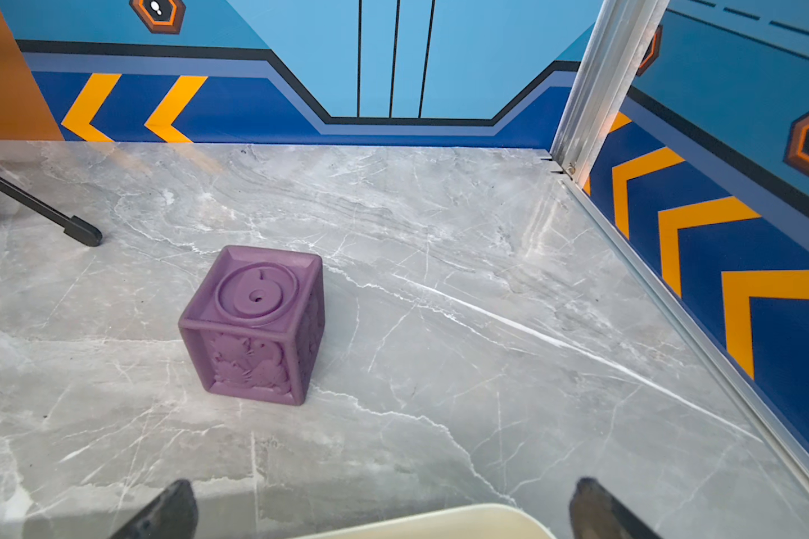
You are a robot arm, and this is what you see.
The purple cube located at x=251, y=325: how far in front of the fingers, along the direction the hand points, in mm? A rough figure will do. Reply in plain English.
That'd be 86 mm.
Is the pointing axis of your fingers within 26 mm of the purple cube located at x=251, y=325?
No
